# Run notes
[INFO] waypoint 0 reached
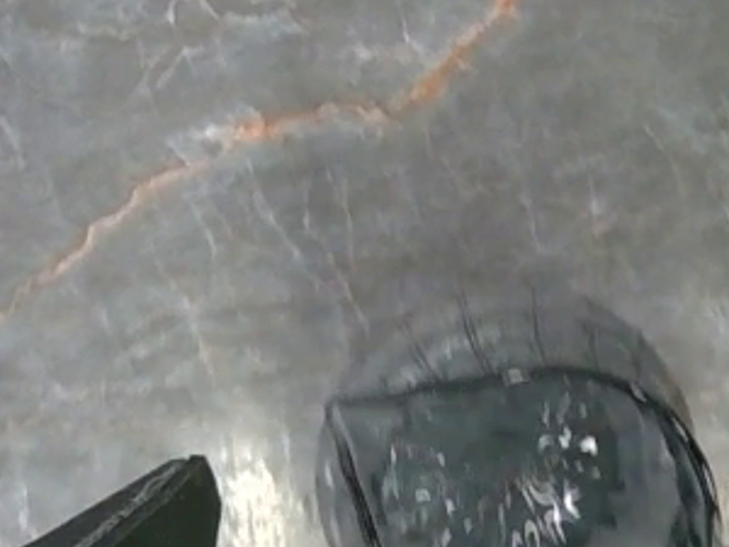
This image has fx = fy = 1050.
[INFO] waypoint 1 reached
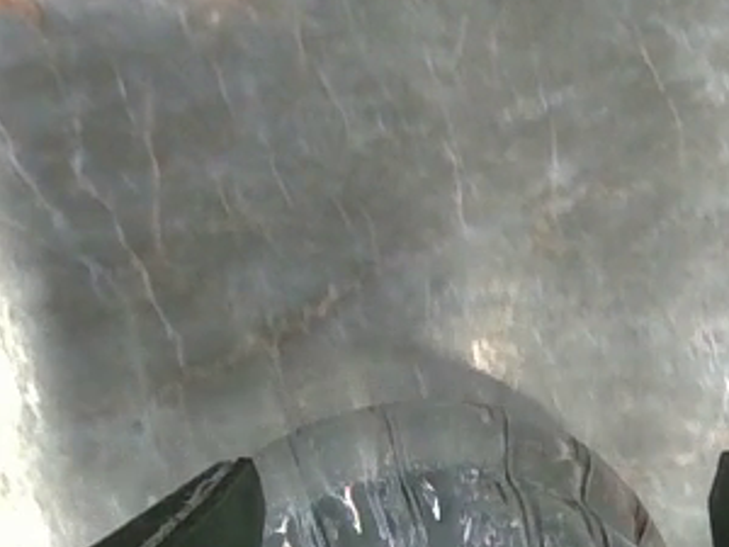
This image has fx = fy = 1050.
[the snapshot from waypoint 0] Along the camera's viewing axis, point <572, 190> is 31.7 centimeters out.
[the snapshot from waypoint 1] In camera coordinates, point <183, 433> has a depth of 19.8 centimeters.
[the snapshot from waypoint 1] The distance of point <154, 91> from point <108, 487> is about 7.2 centimeters.
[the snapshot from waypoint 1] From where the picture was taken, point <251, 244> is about 19.4 centimeters away.
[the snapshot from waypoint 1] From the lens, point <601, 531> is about 21.0 centimeters away.
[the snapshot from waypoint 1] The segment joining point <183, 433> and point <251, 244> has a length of 3.7 centimeters.
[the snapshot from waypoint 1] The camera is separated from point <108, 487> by 19.6 centimeters.
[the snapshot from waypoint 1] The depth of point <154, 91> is 18.7 centimeters.
